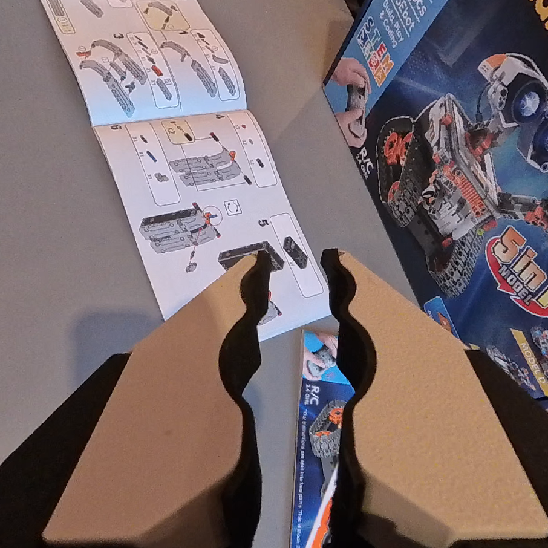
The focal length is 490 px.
Question: What's the camera's distance to point <477, 366>?
Answer: 0.088 m.

Question: Now find how far point <477, 366> is from point <513, 274>.
Answer: 0.245 m.

Question: camera to point <513, 274> distance pls
Answer: 0.303 m.

Question: For this image, is point <344, 342> less than 0.05 m away from the camera? Reply YES or NO.
Answer: NO.

Question: Please report the distance between the lens and point <404, 442>.
Answer: 0.074 m.

Question: Does the gap between the lens and point <164, 406> exceed 0.14 m? Reply YES or NO.
Answer: NO.

Question: Is point <418, 23> nearer to the camera than point <140, 12>, or the other way round?
Answer: Point <418, 23>.

Question: How far is point <344, 342> located from point <140, 12>?
Answer: 0.401 m.

